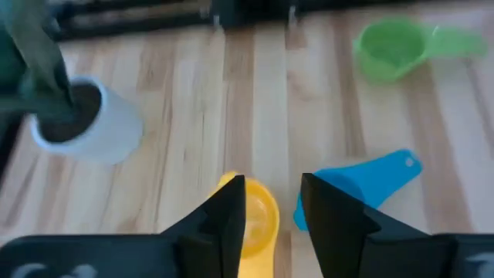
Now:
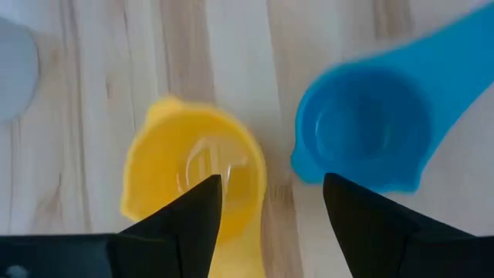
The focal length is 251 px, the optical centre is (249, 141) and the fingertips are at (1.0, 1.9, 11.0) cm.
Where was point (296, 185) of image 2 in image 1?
[293, 232]
